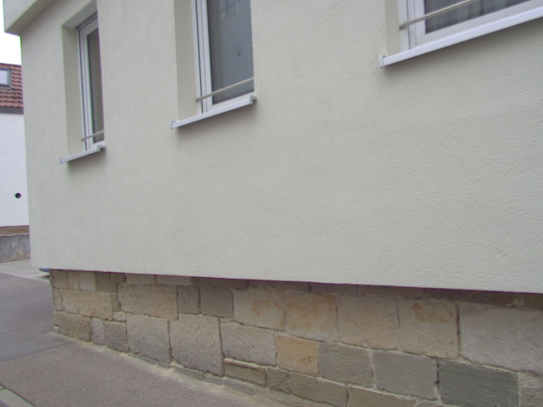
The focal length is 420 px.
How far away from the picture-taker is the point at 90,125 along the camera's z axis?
15.8 feet

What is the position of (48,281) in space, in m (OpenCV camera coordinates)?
(-5.35, 1.83, 10.20)

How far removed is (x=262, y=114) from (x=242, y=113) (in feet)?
0.64

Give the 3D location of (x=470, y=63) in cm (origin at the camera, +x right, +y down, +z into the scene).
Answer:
(94, -64, 199)

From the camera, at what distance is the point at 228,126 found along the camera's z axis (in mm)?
3023

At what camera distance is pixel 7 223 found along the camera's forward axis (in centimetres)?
1606

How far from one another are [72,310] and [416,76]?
58.6 feet

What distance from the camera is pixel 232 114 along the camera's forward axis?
118 inches

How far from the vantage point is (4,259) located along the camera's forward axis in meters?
15.9

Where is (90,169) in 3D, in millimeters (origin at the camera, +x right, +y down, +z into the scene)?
(-1845, -338, 4349)

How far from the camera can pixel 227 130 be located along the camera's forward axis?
9.88 feet

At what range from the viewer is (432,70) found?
2.10m

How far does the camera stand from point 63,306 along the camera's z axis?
16.8 metres

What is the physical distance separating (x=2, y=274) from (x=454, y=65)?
1392cm

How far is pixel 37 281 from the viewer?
10362 millimetres
